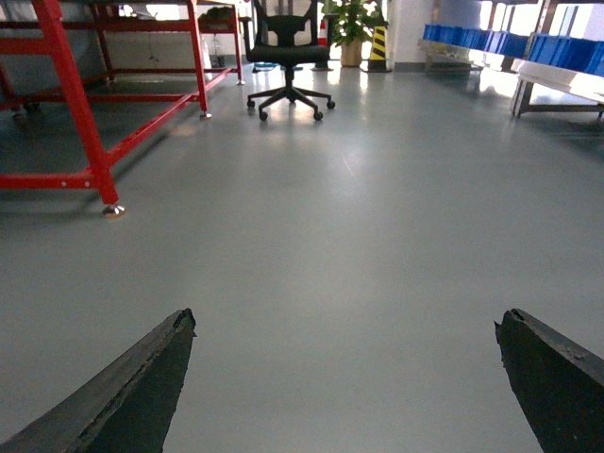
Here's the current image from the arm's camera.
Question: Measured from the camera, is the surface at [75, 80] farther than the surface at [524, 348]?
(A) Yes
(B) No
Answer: A

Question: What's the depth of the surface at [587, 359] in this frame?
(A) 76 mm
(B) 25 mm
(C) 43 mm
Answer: A

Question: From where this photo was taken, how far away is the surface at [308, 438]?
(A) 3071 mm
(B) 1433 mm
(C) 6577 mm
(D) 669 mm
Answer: D

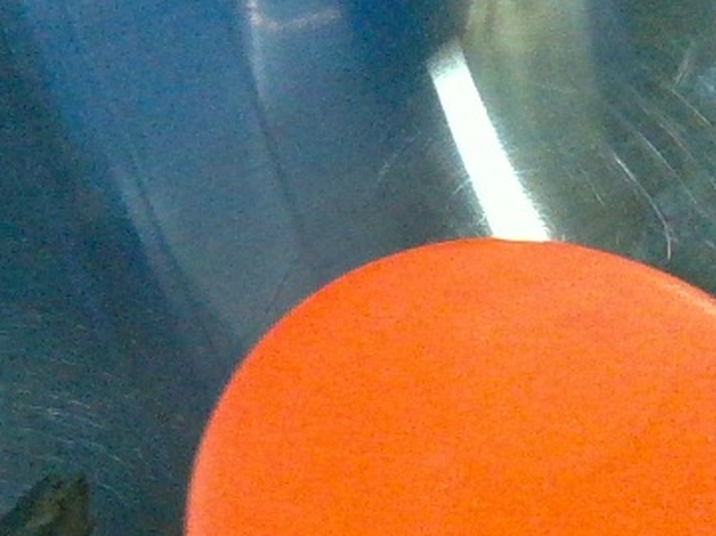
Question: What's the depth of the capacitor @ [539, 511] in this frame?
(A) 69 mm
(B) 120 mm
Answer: A

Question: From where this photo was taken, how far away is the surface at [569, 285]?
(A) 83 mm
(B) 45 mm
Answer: A

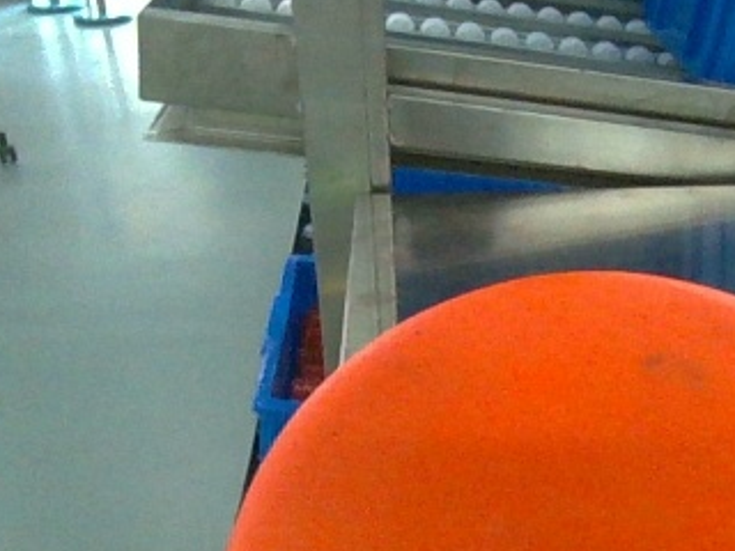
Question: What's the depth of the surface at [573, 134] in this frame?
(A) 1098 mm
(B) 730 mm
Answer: B

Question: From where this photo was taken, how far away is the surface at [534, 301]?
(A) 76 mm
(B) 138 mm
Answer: A

